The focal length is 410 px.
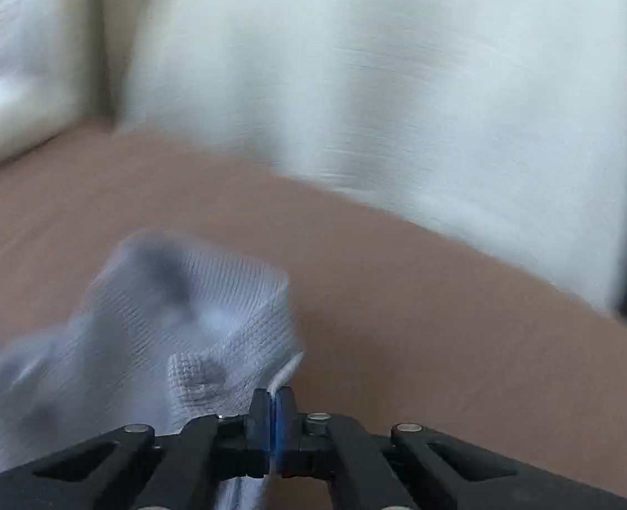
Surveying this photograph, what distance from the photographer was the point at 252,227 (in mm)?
351

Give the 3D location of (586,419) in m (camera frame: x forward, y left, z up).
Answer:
(0.231, -0.193, -0.103)

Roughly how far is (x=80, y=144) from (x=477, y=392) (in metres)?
0.492

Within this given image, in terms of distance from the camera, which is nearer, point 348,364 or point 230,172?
point 348,364

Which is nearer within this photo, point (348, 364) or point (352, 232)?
point (348, 364)

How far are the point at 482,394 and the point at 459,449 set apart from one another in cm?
18.2

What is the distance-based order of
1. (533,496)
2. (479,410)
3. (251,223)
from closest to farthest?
(533,496) < (479,410) < (251,223)

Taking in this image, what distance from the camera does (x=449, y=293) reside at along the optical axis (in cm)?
31.7

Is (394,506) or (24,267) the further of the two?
(24,267)

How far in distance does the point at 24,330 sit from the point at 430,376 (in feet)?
0.871

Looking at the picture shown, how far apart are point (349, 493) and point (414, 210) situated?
54.0 cm

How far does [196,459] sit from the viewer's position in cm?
7.2

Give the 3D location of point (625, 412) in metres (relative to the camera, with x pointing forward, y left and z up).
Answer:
(0.239, -0.241, -0.106)

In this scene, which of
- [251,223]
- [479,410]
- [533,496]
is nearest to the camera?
[533,496]

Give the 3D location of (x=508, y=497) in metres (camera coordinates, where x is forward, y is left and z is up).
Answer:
(0.057, -0.034, -0.039)

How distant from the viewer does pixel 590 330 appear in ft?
1.014

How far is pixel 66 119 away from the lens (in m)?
0.413

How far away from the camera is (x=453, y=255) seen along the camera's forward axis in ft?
1.189

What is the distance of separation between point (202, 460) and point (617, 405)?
0.313 metres

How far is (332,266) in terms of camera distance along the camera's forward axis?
32.3 cm

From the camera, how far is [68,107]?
0.414m

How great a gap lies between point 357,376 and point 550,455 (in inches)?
5.24

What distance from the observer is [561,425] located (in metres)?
0.225
